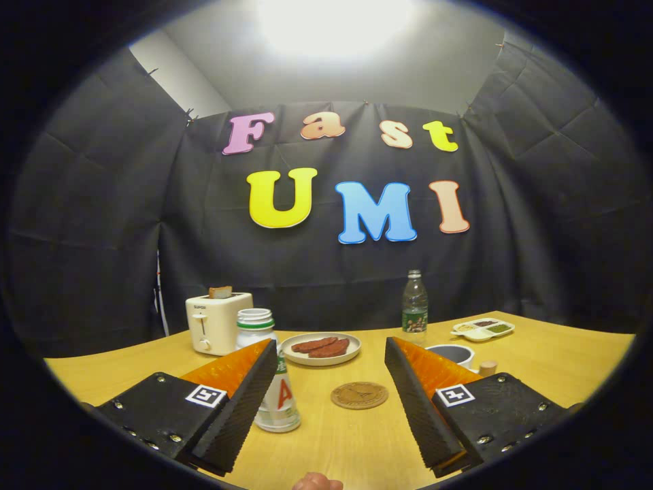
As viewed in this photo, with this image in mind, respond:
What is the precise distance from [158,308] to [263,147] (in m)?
1.046

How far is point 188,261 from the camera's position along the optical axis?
0.861 meters

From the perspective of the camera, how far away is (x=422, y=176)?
3.128 ft

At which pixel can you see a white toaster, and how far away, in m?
(217,320), 0.434 m

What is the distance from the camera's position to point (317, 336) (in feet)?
1.673

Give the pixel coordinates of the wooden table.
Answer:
(330, 448)

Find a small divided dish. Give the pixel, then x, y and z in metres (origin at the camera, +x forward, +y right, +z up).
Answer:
(483, 329), at (0.425, 0.400, -0.244)

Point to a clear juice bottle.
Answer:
(280, 403)

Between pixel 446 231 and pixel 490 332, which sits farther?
pixel 446 231

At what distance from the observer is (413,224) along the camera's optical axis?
90.3 cm

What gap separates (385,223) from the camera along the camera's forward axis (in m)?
0.911

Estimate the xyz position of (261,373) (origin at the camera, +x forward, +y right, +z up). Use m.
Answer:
(0.100, -0.037, -0.081)

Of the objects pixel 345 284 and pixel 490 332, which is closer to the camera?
pixel 490 332

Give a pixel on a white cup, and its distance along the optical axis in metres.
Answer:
(452,352), 0.232 metres

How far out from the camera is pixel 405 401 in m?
0.082

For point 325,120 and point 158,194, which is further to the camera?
point 325,120

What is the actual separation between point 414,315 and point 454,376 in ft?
1.235

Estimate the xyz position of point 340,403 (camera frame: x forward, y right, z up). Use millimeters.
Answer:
(214, 15, -228)

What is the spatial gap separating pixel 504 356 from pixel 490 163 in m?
1.143

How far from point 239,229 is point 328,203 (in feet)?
1.319

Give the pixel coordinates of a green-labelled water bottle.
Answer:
(415, 304)

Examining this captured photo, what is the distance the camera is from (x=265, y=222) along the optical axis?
91.5cm

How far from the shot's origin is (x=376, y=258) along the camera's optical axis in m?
0.876
